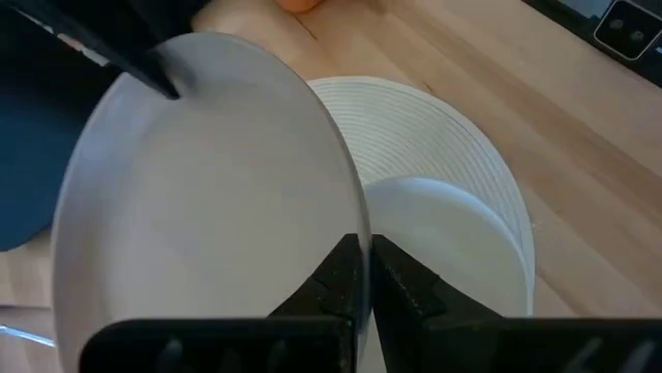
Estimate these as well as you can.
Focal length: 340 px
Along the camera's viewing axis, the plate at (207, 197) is 15 centimetres out.
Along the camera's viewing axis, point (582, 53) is 31 centimetres out.
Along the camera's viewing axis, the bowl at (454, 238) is 29 centimetres out.
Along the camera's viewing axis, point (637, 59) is 28 centimetres out.
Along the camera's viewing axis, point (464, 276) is 28 centimetres out.
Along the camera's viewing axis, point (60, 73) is 33 centimetres out.
